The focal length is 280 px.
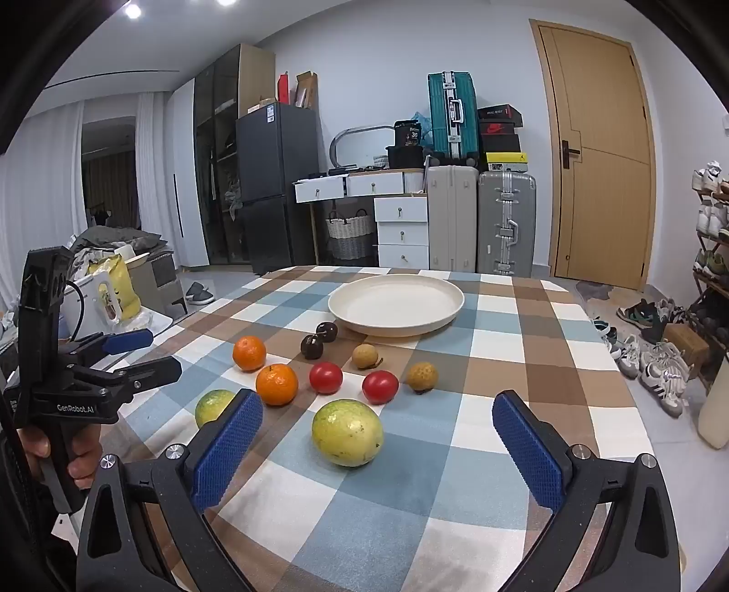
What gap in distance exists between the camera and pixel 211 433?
71 mm

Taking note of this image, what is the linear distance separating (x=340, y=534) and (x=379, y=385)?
15.0cm

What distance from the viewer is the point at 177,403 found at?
10.71 inches

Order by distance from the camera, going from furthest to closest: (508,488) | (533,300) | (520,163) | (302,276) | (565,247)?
(565,247) → (520,163) → (302,276) → (533,300) → (508,488)

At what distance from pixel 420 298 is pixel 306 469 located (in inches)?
14.45

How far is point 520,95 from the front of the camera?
1.513m

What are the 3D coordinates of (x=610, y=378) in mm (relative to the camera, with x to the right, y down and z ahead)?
(295, 80, 258)

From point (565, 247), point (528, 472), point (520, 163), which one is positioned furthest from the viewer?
point (565, 247)

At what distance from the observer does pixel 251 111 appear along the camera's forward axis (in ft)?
6.153

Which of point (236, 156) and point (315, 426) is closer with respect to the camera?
point (315, 426)

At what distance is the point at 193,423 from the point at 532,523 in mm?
336

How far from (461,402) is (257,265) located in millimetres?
2781

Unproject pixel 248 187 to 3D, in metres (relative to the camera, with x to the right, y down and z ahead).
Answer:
(-1.242, -1.221, 2.259)

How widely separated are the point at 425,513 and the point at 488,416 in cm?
11.9

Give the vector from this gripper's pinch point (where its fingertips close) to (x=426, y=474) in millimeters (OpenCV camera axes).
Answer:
(37, 91, 67)

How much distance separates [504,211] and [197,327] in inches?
68.91

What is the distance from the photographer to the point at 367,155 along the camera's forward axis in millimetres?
2220

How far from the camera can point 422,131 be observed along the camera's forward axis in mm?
1754

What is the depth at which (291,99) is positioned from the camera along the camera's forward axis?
2096mm

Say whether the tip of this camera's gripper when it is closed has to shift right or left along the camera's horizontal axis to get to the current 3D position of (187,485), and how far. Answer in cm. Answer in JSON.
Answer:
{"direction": "left", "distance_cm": 5.4}

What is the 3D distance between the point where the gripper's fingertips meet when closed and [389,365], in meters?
0.212

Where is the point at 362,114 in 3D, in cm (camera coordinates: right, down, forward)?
(-14.0, -182.0, 205.6)

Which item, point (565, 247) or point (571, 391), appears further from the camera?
point (565, 247)

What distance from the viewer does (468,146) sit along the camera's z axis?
1.618 meters

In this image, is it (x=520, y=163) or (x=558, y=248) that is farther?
(x=558, y=248)

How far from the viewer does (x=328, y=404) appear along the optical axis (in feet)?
0.681

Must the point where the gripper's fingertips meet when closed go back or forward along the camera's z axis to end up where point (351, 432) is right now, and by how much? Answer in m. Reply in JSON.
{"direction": "forward", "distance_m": 0.056}
